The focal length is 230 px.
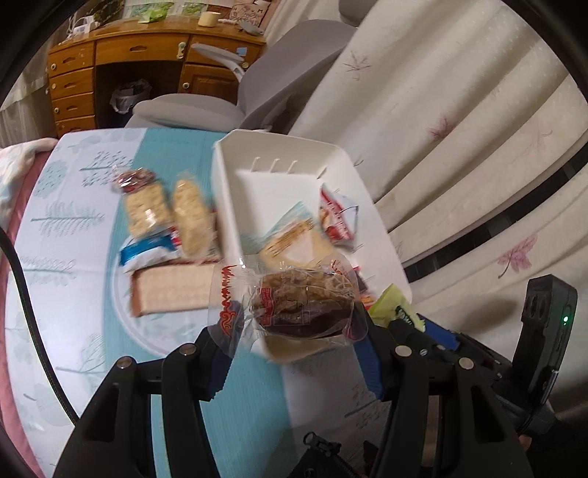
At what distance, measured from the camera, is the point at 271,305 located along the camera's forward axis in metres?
0.097

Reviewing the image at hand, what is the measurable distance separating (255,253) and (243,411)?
0.716 ft

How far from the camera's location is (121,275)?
0.230m

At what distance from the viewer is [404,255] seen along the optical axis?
354 mm

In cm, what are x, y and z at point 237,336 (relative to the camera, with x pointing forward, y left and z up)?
(8.5, 2.2, -3.5)

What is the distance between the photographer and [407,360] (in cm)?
6.7

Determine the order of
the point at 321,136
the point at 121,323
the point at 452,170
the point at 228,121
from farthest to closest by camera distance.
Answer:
the point at 321,136 > the point at 228,121 > the point at 452,170 > the point at 121,323

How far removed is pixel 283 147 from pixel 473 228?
332 millimetres

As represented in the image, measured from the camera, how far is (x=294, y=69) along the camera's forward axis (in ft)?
1.339

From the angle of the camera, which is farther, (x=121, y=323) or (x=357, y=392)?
(x=357, y=392)

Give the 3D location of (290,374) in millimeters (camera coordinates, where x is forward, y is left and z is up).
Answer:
(275, 3, -168)

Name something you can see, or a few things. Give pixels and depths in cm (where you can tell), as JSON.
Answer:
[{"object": "blue cloth", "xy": [74, 257]}, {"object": "brown cake", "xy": [301, 305], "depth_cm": 9.8}, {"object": "wafer block", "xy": [173, 291], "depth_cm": 24.4}, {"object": "white bin", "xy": [235, 206]}]

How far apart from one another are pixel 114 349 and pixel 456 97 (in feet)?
1.902

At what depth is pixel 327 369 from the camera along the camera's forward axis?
29.9 centimetres

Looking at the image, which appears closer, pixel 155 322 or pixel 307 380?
pixel 155 322

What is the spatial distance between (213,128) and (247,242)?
272 millimetres

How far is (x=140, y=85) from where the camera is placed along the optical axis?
3.024 ft

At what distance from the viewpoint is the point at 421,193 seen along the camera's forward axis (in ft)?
1.002
